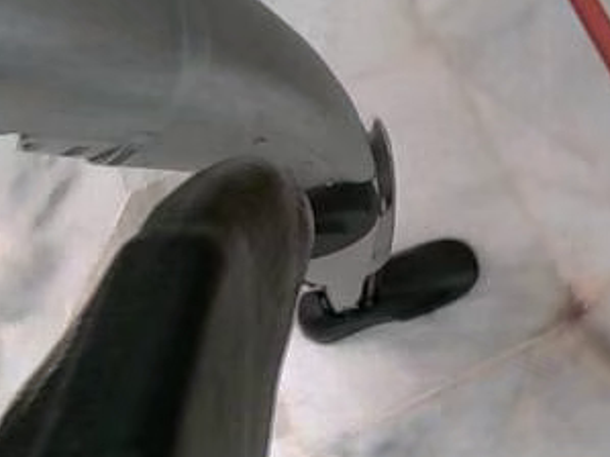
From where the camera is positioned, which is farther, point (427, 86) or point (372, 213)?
point (427, 86)

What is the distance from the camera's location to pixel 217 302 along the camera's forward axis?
7.1cm

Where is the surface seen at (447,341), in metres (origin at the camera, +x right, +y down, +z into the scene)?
(0.123, 0.097, 0.701)

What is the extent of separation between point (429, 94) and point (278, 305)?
27.35 inches

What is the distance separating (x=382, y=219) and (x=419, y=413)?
9.71 inches

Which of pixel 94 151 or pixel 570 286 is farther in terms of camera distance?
pixel 570 286

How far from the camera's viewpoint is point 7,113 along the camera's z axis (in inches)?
11.00

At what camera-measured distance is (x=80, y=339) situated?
0.225ft

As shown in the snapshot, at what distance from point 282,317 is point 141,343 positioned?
0.03 meters

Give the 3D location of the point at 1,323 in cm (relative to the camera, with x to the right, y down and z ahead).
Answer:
(-28.9, 9.2, 84.7)

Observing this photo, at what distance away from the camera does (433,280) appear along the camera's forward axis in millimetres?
689

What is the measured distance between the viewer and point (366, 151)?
1.381 ft

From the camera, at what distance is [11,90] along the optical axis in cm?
27.1

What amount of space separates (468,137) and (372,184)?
32.7 cm

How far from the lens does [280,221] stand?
0.305ft

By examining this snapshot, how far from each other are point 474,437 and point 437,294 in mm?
123

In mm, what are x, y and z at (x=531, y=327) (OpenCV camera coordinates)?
(192, 84, 683)

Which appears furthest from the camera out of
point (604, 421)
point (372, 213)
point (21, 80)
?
point (604, 421)

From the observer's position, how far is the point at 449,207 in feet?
2.39

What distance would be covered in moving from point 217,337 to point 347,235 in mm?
397

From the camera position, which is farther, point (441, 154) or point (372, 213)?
point (441, 154)

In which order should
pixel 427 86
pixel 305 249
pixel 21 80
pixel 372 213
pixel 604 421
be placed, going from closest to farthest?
pixel 305 249
pixel 21 80
pixel 372 213
pixel 604 421
pixel 427 86

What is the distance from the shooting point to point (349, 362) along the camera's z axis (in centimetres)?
72.1
